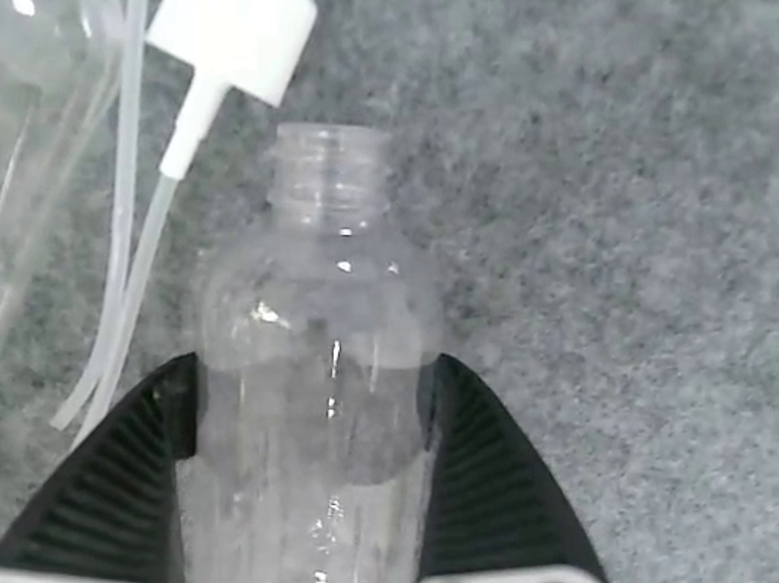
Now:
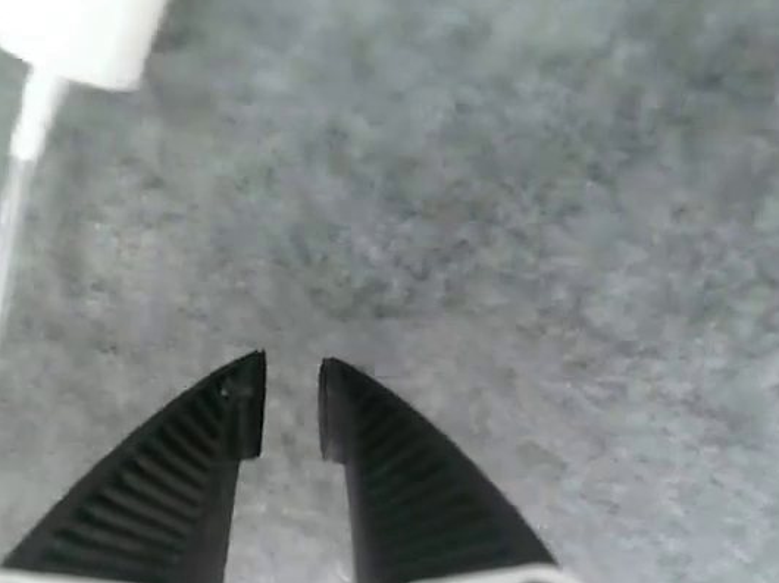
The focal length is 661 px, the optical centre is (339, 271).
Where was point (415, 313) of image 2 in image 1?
[496, 309]
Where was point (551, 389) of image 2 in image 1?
[614, 371]
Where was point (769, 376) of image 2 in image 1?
out of view
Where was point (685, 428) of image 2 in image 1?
[725, 395]
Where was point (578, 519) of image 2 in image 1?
[643, 501]
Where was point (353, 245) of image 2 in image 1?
[442, 249]
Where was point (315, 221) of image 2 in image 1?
[409, 228]
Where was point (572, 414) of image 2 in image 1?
[633, 394]
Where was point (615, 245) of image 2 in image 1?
[658, 231]
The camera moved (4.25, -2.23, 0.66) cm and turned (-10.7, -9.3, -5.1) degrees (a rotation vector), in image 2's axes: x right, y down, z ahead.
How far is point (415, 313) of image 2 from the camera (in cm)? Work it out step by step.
Same point in image 1: (496, 309)
Lens distortion: small
Corrected for the turn = (496, 309) rotated by (10.7, 9.3, 5.1) degrees = (618, 203)
Disparity in x = 618 - 415 = 203 px
Pixels from centre = 618 - 339 = 279 px
Depth = (focal length * move right - pixels from centre * move ahead) / disparity = (661 * 4.25 - 279 * 0.66) / 203 = (2809.25 - 184.14) / 203 = 2625.11 / 203 = 12.9 cm
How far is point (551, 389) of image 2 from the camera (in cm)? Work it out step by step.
Same point in image 1: (614, 371)
Lens distortion: small
Corrected for the turn = (614, 371) rotated by (10.7, 9.3, 5.1) degrees = (739, 281)
Disparity in x = 739 - 551 = 188 px
Pixels from centre = 739 - 339 = 400 px
Depth = (focal length * move right - pixels from centre * move ahead) / disparity = (661 * 4.25 - 400 * 0.66) / 188 = (2809.25 - 264) / 188 = 2545.25 / 188 = 13.5 cm
